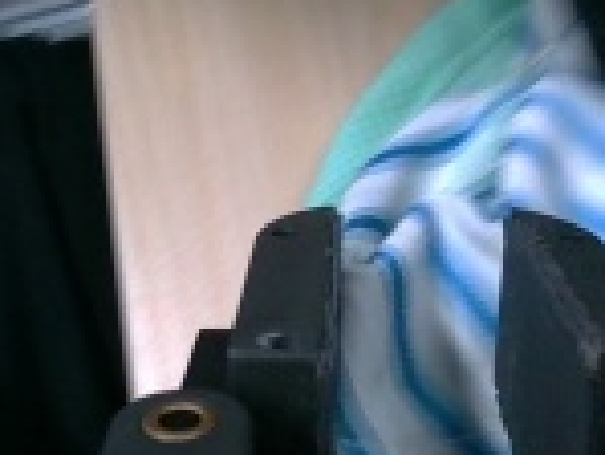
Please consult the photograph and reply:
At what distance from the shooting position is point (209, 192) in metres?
0.187

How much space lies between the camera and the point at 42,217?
282 mm

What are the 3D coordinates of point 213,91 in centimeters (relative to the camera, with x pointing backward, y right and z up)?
(-20.4, -2.0, 3.1)

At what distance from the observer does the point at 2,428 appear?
24.8 centimetres

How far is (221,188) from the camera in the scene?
187mm

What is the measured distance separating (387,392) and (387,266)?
0.057ft

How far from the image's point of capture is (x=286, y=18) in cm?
21.3

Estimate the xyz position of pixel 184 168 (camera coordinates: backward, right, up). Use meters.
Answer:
(-0.192, -0.025, 0.013)

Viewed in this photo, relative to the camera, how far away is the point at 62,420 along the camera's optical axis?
24.8 cm

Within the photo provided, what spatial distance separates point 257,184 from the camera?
7.29 inches

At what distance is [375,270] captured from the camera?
0.121 meters

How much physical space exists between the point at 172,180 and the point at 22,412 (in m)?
0.099

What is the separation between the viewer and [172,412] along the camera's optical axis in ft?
0.223

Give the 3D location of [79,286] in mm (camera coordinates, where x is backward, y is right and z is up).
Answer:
(-267, -67, -18)
